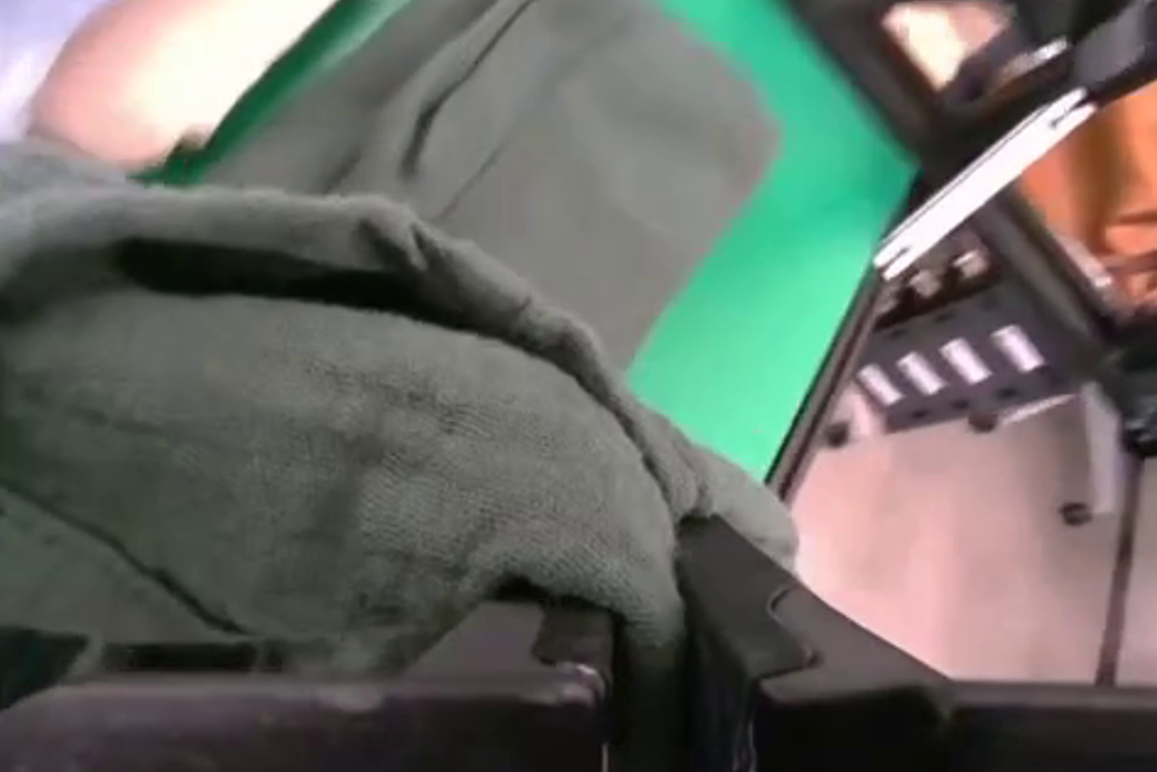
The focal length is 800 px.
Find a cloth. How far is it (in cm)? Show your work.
Pixel: (530, 109)
Opposite edges: (390, 22), (653, 321)
Size in pixels = sqrt((653 - 390)**2 + (321 - 22)**2) = 398 px
Real size ~ 19.9 cm
Distance = focal length * real size / size in pixels = 800 * 19.9 / 398 = 40.0 cm
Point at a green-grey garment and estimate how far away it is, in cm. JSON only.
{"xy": [214, 415], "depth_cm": 9.0}
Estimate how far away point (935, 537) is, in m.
1.80
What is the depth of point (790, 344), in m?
0.48
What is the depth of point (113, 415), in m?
0.09
